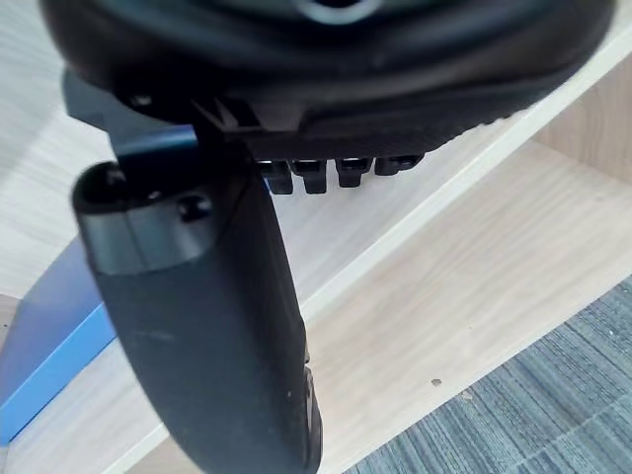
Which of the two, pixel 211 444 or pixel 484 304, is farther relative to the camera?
pixel 484 304

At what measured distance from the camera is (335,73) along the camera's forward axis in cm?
4.6

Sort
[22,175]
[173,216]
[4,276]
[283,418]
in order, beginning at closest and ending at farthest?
[173,216], [283,418], [22,175], [4,276]

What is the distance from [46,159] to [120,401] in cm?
29.9

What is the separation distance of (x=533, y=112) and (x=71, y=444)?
44.4cm

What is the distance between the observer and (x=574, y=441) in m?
0.42

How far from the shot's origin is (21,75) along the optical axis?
283mm

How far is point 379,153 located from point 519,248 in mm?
537

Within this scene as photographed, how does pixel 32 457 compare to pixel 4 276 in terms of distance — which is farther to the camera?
pixel 4 276

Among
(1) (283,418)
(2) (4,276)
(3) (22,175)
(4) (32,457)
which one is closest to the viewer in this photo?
(1) (283,418)

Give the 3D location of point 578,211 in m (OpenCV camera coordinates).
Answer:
(0.412, -0.048, 0.479)

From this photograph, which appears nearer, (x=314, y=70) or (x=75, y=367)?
(x=314, y=70)

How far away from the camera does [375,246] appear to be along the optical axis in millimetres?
179

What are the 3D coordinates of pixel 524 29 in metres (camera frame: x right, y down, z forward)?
(0.029, -0.030, 0.042)

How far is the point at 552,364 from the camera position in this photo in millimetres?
470

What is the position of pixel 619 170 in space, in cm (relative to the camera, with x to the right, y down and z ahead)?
(43.7, -10.5, 43.2)

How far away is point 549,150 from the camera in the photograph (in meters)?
0.54

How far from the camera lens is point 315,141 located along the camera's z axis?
0.06 metres

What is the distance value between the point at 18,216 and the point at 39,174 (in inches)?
2.87

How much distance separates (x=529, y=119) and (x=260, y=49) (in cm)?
17.7

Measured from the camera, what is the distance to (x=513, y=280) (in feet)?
1.61

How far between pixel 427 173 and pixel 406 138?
0.12m

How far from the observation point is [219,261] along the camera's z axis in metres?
0.05
